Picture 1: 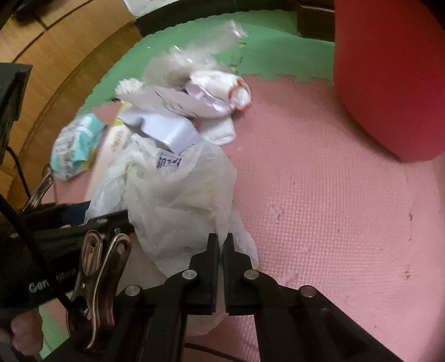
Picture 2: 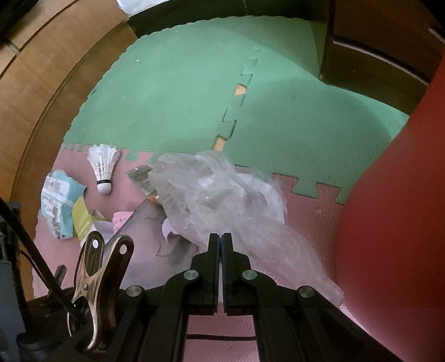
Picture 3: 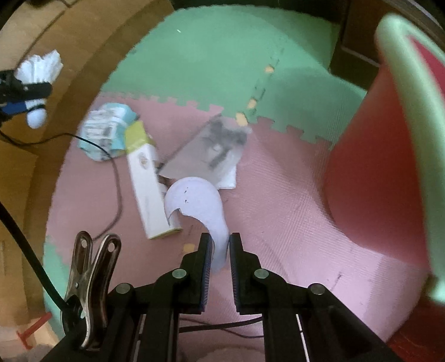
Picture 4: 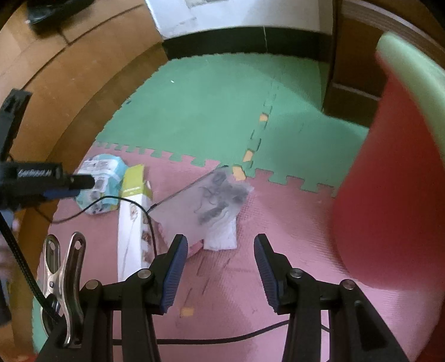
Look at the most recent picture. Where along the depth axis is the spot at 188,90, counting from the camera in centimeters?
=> It's about 52.3 cm away.
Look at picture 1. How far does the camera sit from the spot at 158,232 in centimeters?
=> 11.1 cm from the camera.
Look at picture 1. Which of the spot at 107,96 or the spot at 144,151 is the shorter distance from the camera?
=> Closer: the spot at 144,151
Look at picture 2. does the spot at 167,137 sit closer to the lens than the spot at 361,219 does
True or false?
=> false
